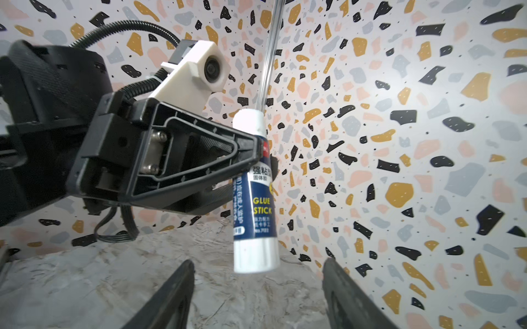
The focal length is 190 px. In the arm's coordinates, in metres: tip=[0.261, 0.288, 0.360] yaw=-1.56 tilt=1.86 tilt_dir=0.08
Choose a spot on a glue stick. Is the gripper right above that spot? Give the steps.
Glue stick: at (257, 257)
Spot straight below the gripper: (257, 268)
Offset right in the picture ≈ -0.001 m
Offset up in the picture ≈ -0.002 m
Picture right, in the arm's axes = (cos(yaw), sin(yaw)) = (cos(-1.56), sin(-1.56)) = (0.011, -1.000)
Picture up, in the arm's axes = (-sin(yaw), cos(yaw)) = (1.000, 0.011)
Move = offset right · picture right + offset up · picture up = -0.001 · (0.011, -1.000) + (-0.002) · (1.000, 0.011) = (-0.002, 0.001) m
New position = tip + move = (0.261, 0.288) + (-0.002, 0.001) = (0.259, 0.289) m
Length of the move = √((-0.002)² + 0.001²) = 0.002 m
Lined up (within 0.02 m)? 0.002 < 0.02, so yes
